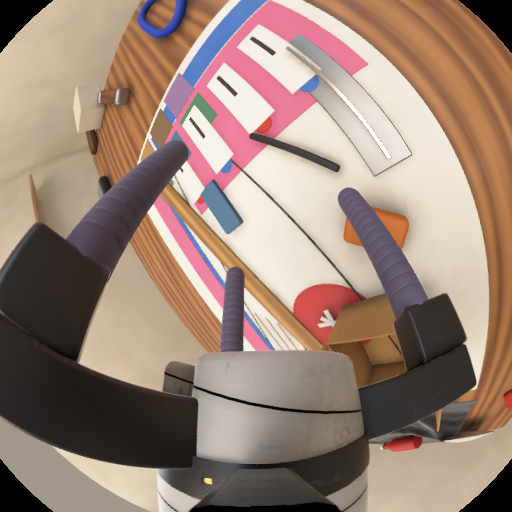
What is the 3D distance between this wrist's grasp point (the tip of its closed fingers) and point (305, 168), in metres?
0.15

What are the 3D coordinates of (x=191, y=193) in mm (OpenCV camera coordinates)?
(-136, -132, 387)

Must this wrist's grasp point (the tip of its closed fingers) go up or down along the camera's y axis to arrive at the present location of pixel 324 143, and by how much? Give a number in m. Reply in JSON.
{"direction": "up", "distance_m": 0.111}

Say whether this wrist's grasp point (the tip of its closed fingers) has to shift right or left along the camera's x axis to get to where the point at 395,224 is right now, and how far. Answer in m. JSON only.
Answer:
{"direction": "right", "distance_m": 0.159}

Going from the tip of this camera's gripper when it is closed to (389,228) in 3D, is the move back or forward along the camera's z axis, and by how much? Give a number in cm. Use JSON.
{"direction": "forward", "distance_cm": 5.1}

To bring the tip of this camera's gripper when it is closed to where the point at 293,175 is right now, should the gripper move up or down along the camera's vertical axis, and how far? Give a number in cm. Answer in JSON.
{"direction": "up", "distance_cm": 8.0}

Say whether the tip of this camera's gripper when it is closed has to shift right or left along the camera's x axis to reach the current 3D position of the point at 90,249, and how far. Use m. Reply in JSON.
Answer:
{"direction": "left", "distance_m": 0.038}

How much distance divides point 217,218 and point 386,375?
0.46 m

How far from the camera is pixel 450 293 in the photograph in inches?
7.22

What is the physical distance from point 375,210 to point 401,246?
54 mm

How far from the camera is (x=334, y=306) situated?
1.036 feet

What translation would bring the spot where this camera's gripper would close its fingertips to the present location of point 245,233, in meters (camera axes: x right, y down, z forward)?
(-0.018, -0.009, 0.221)

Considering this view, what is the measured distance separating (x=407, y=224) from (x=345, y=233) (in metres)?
0.08

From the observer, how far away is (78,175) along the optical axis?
1252mm

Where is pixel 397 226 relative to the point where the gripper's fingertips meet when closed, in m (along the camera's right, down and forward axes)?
(0.161, -0.001, 0.045)

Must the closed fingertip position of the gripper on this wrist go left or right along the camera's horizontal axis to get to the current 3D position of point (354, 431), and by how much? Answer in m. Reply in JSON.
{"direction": "right", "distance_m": 0.025}

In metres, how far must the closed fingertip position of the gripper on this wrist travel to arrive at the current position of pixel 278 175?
0.16

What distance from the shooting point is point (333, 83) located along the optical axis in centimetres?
16.1

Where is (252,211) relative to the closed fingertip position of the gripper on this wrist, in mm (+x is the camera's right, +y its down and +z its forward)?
(-5, -42, 189)

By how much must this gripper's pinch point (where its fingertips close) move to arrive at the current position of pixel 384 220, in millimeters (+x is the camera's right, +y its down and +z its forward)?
(147, -8, 52)
